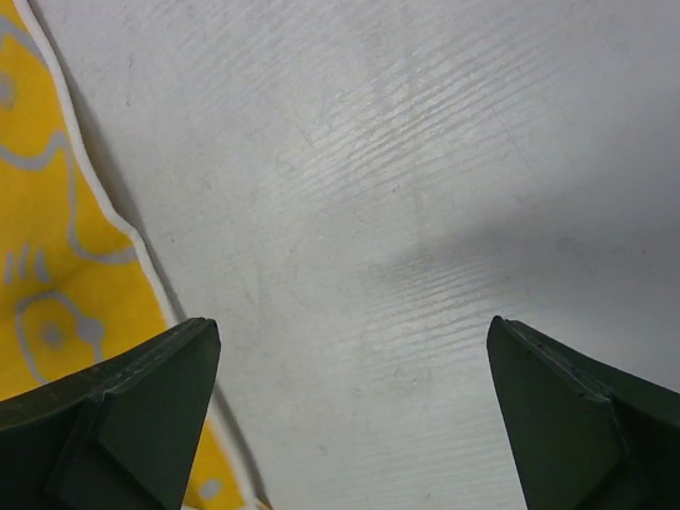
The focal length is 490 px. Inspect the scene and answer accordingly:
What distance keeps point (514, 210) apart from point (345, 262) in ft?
0.240

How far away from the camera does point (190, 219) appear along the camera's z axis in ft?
0.794

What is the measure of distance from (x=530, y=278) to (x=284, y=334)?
0.380ft

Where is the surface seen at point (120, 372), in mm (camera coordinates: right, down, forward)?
(-43, 23, 97)

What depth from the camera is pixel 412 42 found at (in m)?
0.177

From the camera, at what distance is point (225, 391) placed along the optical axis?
262mm

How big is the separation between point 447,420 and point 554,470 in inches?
4.52

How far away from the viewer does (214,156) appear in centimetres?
22.7

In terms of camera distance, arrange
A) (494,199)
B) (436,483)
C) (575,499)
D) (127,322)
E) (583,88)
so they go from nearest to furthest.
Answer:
(575,499), (583,88), (494,199), (436,483), (127,322)

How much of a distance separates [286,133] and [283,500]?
19.4cm

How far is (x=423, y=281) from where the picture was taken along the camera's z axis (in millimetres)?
199

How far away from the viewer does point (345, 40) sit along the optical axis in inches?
7.39

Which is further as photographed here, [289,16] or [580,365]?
[289,16]

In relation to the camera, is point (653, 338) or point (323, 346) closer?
point (653, 338)

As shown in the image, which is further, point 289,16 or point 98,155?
point 98,155

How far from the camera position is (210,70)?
8.51 inches

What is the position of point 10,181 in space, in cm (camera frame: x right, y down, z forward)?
(-19.4, -4.3, 29.1)

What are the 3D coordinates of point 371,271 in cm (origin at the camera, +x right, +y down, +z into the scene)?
(1.4, 0.7, 20.7)

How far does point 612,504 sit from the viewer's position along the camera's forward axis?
7.6 cm

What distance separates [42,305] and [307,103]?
8.80 inches

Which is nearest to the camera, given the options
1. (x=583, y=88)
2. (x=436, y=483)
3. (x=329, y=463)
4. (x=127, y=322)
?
(x=583, y=88)

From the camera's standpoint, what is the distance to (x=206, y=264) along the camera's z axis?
0.803 feet

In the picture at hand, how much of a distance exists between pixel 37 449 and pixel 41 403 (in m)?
0.018
